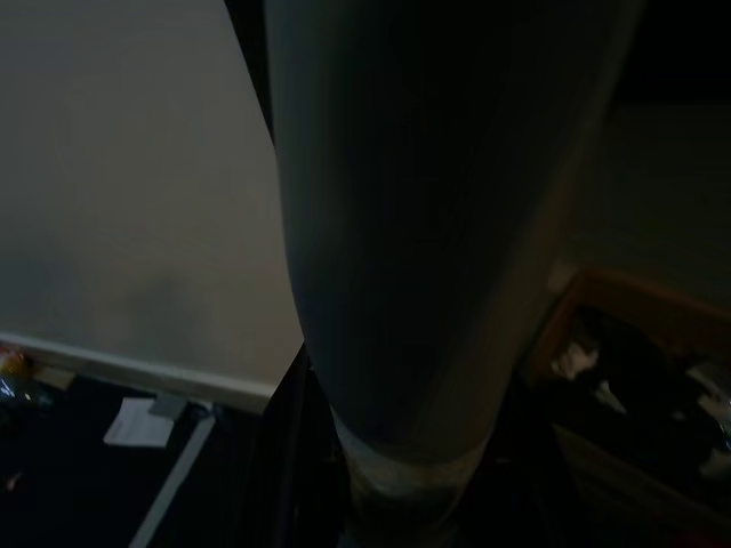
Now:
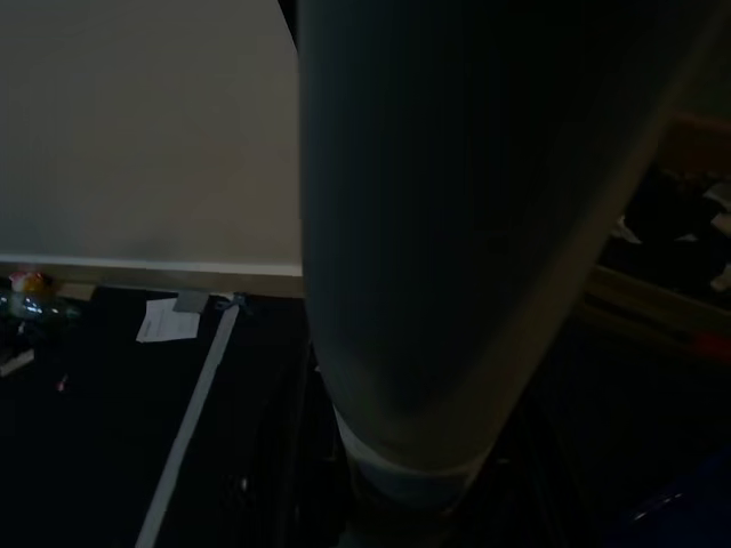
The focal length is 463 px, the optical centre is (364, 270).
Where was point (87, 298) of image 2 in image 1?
[64, 387]
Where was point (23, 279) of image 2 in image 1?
[5, 357]
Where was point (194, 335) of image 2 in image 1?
[164, 444]
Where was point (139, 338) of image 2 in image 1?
[107, 439]
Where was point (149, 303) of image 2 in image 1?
[125, 400]
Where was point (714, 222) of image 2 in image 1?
[701, 402]
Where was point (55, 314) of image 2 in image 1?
[27, 400]
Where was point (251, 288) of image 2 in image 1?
[230, 400]
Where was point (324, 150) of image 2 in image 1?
on the gripper
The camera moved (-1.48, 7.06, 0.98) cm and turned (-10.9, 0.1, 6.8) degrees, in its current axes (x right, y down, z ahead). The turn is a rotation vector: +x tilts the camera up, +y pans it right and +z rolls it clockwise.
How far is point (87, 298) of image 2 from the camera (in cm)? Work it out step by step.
In image 1: (64, 387)
Lens distortion: small
With the camera's turn undone = (64, 387) rotated by (10.9, -0.1, -6.8) degrees = (84, 330)
Shift in y = 330 - 298 = 32 px
Pixels from centre = 330 - 270 = 60 px
Depth = (focal length · move down - pixels from centre · move ahead) / shift = (463 · 7.06 - 60 · 0.98) / 32 = (3268.78 - 58.8) / 32 = 3209.98 / 32 = 100.3 cm
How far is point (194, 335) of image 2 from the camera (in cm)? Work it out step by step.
In image 1: (164, 444)
Lens distortion: small
With the camera's turn undone = (164, 444) rotated by (10.9, -0.1, -6.8) degrees = (190, 370)
Shift in y = 370 - 335 = 35 px
Pixels from centre = 370 - 270 = 100 px
Depth = (focal length · move down - pixels from centre · move ahead) / shift = (463 · 7.06 - 100 · 0.98) / 35 = (3268.78 - 98) / 35 = 3170.78 / 35 = 90.6 cm
